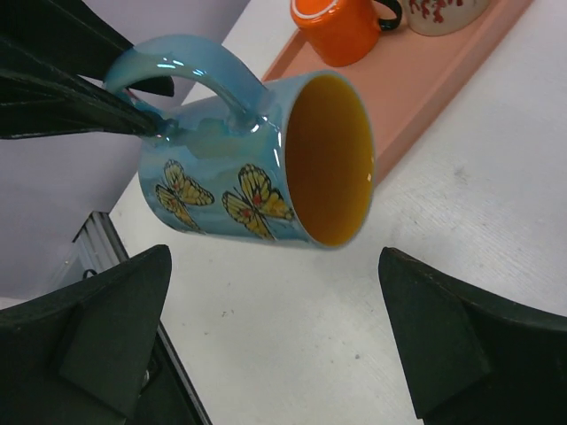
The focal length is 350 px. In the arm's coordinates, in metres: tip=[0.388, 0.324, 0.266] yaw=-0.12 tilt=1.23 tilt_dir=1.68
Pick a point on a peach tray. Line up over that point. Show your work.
Peach tray: at (412, 73)
Spot straight below the gripper: (413, 290)
Gap right in the picture ≈ 0.029 m
Gap up in the picture ≈ 0.244 m
Picture right, in the arm's axes = (cos(yaw), sin(yaw)) = (cos(-0.12), sin(-0.12)) = (0.993, -0.120)
Picture up, in the arm's axes = (-sin(yaw), cos(yaw)) = (0.120, 0.993)
Move = gap right × picture right + gap up × picture up = 0.029 × (0.993, -0.120) + 0.244 × (0.120, 0.993) = (0.058, 0.239) m
Target = tip + move = (0.388, 0.324) + (0.058, 0.239) = (0.446, 0.563) m
Distance to move = √(0.058² + 0.239²) = 0.246 m
Lined up before moving (within 0.02 m)? 0.246 ≥ 0.02, so no
